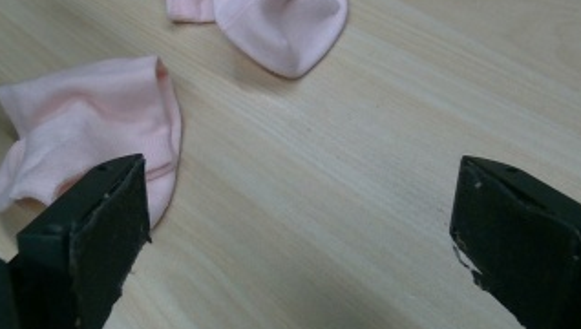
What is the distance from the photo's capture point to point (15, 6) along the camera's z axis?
241 millimetres

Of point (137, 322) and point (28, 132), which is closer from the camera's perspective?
point (137, 322)

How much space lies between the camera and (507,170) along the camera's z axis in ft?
0.283

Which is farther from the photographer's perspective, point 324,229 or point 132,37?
point 132,37

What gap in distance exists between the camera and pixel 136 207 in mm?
87

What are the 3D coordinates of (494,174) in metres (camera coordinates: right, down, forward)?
(0.042, 0.002, 0.085)

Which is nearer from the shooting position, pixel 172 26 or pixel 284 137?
pixel 284 137

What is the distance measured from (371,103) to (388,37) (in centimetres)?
4.0

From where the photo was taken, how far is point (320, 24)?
19.6 centimetres

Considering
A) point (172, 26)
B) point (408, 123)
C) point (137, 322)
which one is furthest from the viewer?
point (172, 26)

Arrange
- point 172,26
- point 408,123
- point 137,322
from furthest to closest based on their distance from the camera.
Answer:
point 172,26
point 408,123
point 137,322

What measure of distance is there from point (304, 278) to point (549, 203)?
9.3 cm

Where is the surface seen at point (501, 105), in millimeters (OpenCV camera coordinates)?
(90, -26, 174)

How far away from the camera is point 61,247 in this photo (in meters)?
0.060

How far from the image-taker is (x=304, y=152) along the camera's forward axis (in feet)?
0.568

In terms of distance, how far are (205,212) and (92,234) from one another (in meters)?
0.098

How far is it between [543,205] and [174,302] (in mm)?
126

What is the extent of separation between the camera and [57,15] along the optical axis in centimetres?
23.2

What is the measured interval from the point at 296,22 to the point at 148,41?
85 mm

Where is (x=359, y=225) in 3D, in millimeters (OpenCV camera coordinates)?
(26, 24, 157)

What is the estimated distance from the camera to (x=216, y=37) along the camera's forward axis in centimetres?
20.8

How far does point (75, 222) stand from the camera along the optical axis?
64 mm

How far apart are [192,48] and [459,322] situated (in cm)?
17.3
